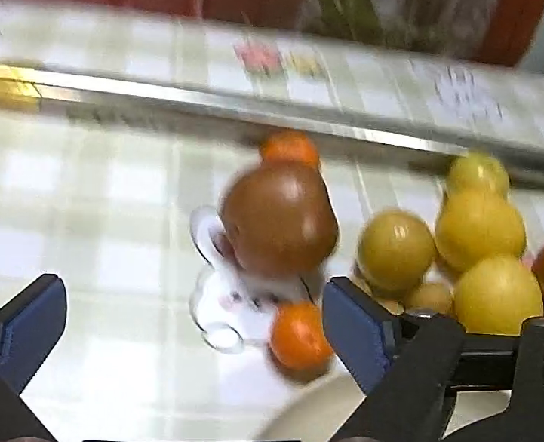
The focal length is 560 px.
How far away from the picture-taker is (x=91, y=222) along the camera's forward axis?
1.045 ft

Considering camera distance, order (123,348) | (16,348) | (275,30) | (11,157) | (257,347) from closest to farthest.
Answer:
(16,348), (123,348), (257,347), (11,157), (275,30)

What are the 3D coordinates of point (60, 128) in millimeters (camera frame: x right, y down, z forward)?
(-142, -61, 359)

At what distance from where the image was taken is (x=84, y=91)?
14.08 inches

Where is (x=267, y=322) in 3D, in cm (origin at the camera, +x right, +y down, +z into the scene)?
(-0.2, 5.6, 30.9)

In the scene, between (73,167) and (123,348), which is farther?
(73,167)

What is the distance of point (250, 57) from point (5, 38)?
0.209 metres

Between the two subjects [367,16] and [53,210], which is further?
[367,16]

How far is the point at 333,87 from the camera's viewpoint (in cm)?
47.2

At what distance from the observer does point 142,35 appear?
1.497ft

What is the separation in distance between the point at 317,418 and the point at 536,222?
0.877 ft

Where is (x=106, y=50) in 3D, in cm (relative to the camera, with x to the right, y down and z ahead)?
(-13.3, -13.8, 43.0)

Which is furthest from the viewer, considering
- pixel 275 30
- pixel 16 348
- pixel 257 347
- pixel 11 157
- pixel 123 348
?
pixel 275 30

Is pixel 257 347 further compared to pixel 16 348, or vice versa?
pixel 257 347

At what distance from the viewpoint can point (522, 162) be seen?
1.409 feet

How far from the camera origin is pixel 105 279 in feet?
0.977

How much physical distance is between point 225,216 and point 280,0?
1.551 feet

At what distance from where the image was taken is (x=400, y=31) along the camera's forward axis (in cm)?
74.9

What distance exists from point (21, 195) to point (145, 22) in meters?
0.230

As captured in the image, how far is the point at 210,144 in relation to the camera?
0.387m

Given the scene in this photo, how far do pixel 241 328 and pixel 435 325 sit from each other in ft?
0.684

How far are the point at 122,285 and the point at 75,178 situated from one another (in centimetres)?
8.3

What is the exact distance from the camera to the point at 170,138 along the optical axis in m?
0.379
